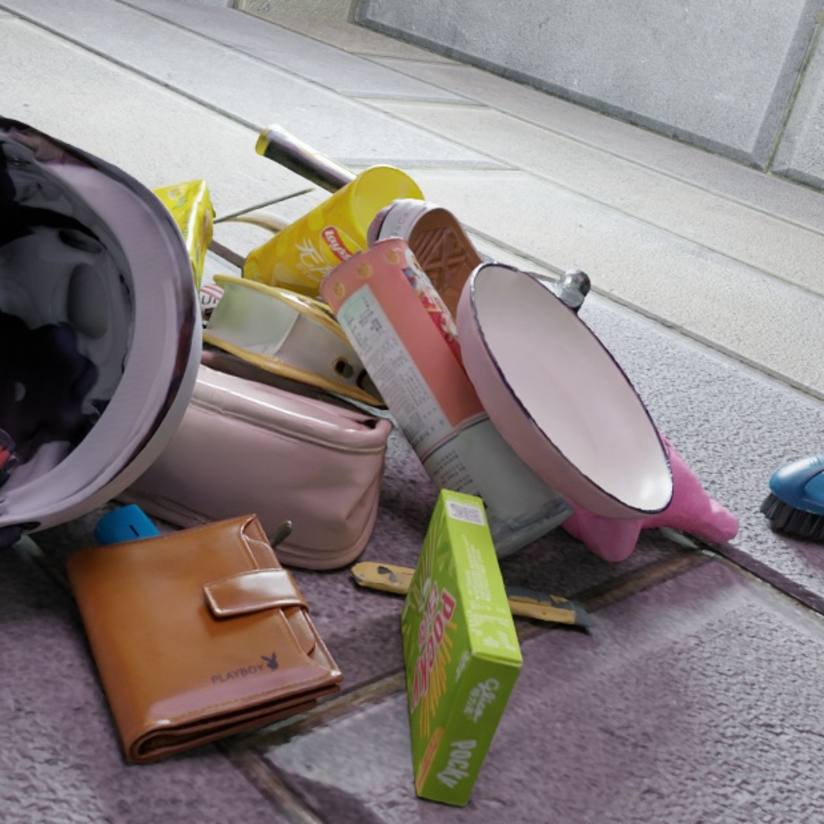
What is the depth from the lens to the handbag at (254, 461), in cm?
82.7
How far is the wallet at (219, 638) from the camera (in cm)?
60.9
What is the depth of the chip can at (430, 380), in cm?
79.8
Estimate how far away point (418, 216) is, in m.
1.06
